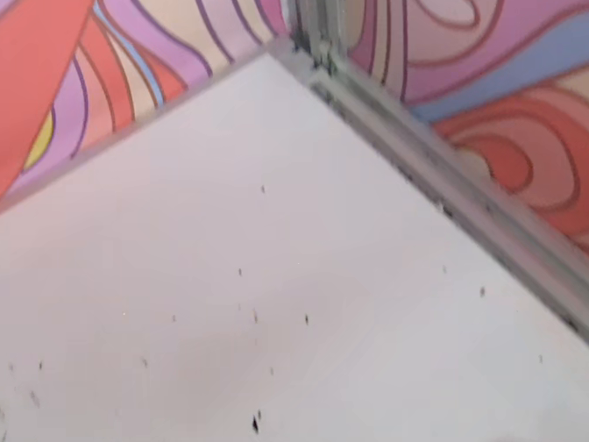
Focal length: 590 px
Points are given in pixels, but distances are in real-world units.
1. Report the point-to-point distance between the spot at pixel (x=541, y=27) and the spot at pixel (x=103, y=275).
Looks like 296 mm.
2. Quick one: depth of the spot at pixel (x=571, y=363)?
332 mm, roughly.
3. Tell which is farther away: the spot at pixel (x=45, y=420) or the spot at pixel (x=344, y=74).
the spot at pixel (x=344, y=74)
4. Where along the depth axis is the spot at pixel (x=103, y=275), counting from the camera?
Estimated at 394 mm.
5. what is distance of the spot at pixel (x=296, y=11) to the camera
I'd estimate 535 mm.
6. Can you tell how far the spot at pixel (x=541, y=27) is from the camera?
Roughly 363 mm from the viewpoint.
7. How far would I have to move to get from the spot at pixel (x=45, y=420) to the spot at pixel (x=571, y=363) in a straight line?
approx 292 mm
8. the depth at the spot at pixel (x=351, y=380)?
Roughly 335 mm from the viewpoint.
